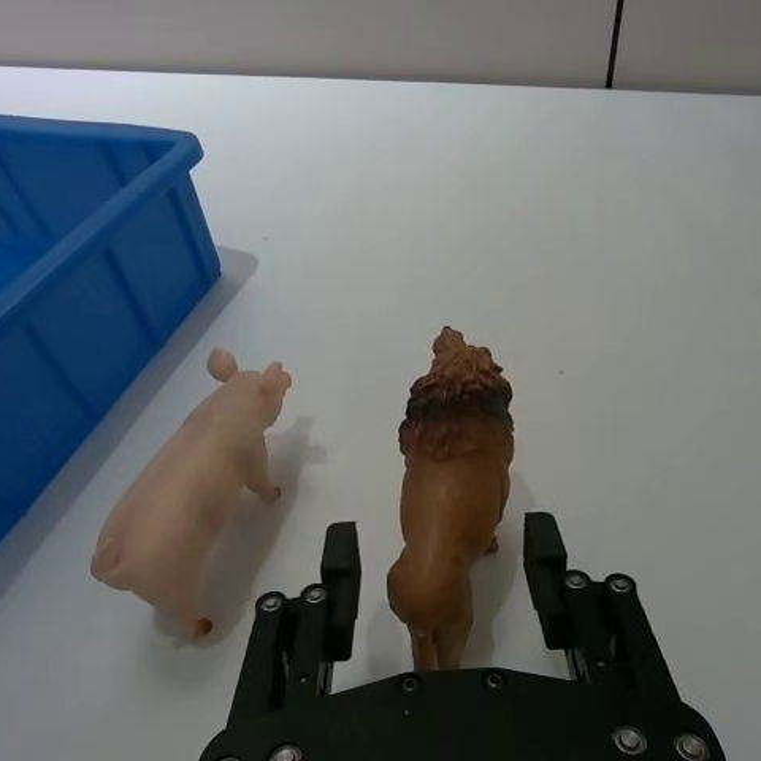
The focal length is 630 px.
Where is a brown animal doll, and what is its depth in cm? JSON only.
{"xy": [455, 435], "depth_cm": 16.9}
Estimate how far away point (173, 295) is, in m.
0.293
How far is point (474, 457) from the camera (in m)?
0.169
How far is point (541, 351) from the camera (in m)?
0.274
